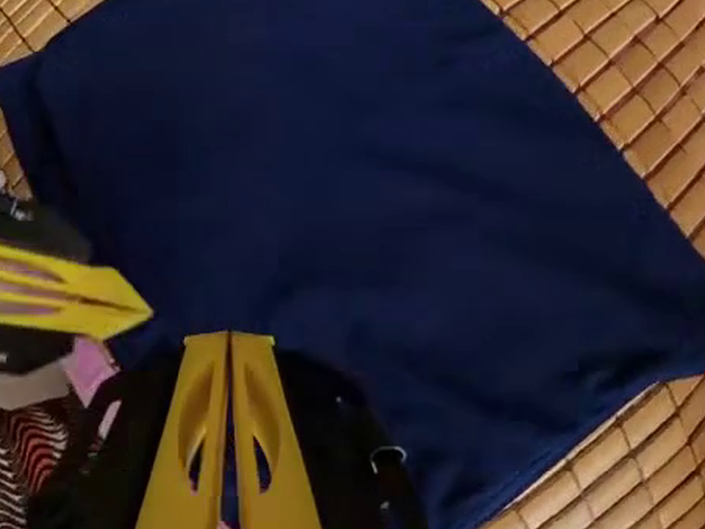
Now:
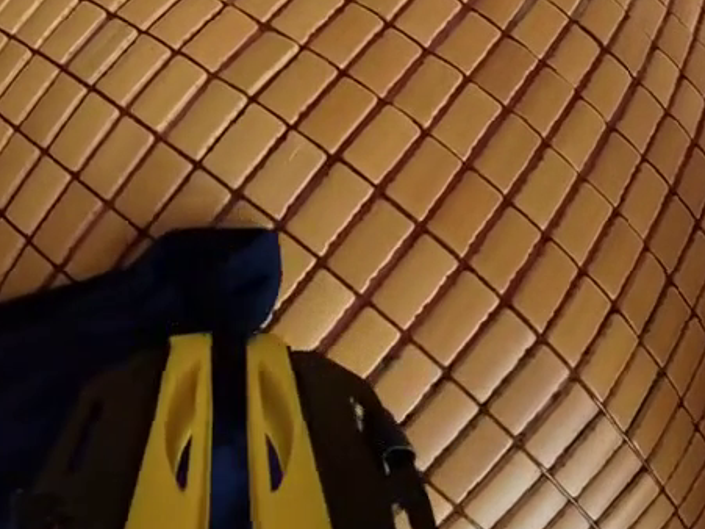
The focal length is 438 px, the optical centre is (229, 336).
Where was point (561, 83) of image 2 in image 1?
[689, 165]
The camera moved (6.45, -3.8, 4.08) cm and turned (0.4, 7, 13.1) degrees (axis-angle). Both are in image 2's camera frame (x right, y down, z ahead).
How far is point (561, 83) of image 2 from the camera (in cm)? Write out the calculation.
Same point in image 1: (689, 165)
Lens distortion: too large to triangulate
Depth ≈ 14.7 cm
